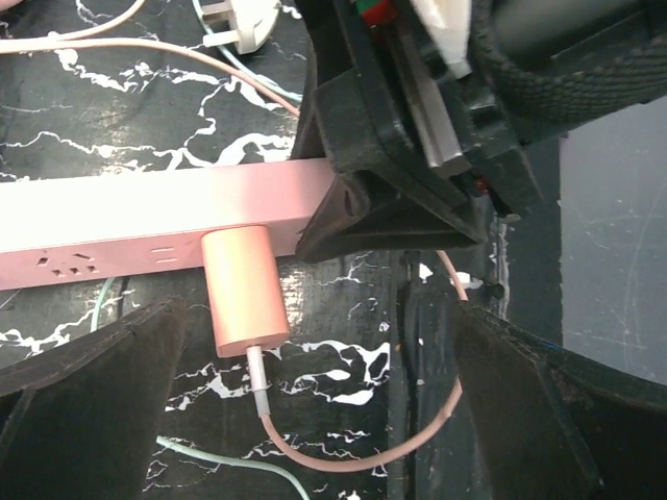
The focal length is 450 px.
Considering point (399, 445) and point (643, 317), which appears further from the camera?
point (643, 317)

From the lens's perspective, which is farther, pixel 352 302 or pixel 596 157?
pixel 596 157

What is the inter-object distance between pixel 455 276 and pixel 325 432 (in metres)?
0.134

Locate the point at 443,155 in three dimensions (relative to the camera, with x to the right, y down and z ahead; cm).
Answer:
(2.2, -1.9, 9.0)

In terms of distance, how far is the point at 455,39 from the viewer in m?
0.088

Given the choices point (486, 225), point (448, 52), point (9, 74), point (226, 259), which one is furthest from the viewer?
point (486, 225)

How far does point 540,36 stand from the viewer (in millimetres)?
100

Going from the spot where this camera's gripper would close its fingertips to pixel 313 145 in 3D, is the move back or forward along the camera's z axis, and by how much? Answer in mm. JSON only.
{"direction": "forward", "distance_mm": 31}

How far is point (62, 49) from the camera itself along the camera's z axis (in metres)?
0.247

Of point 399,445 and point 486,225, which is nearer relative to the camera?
point 399,445

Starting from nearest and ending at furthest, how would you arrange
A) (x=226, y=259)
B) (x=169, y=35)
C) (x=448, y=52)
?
1. (x=448, y=52)
2. (x=226, y=259)
3. (x=169, y=35)

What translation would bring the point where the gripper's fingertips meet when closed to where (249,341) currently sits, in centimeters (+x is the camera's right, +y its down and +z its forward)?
(-2.3, 1.3, 0.9)

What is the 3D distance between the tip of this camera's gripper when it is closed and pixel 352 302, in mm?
142

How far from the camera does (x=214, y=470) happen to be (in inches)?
10.02

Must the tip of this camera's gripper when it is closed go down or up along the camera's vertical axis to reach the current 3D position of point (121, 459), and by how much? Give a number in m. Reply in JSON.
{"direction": "down", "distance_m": 0.030}

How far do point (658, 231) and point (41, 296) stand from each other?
0.451 meters

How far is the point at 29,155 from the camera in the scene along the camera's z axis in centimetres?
23.7

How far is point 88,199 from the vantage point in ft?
0.512

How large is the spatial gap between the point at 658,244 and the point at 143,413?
1.360 ft

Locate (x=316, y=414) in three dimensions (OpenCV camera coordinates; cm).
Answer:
(-1.1, 10.1, 27.6)

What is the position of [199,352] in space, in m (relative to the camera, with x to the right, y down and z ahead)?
(-0.077, 0.059, 0.257)

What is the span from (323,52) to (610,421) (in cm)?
11.5

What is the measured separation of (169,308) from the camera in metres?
0.136

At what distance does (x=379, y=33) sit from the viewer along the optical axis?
0.098 metres

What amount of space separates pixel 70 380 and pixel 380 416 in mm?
237

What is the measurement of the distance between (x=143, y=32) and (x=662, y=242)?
16.55 inches

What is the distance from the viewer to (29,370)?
0.274 ft
